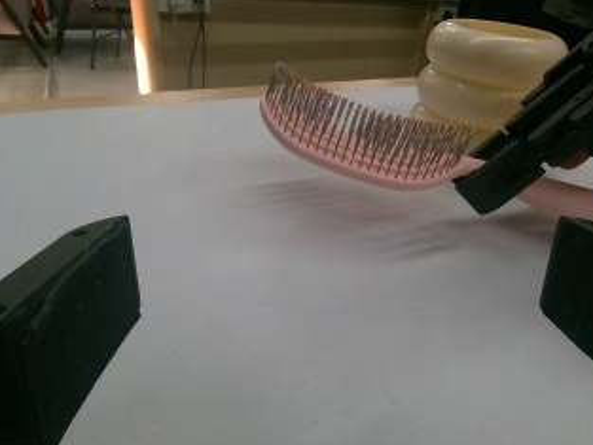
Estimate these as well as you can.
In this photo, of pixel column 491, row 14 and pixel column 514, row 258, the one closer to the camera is pixel column 514, row 258.
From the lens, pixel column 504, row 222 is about 10.7 inches away.
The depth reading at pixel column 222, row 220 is 9.8 inches.
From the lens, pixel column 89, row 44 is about 129.6 inches away.
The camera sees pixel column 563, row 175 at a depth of 13.6 inches.
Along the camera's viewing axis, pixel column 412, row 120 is 9.0 inches out.
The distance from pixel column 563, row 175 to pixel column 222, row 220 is 11.4 inches.
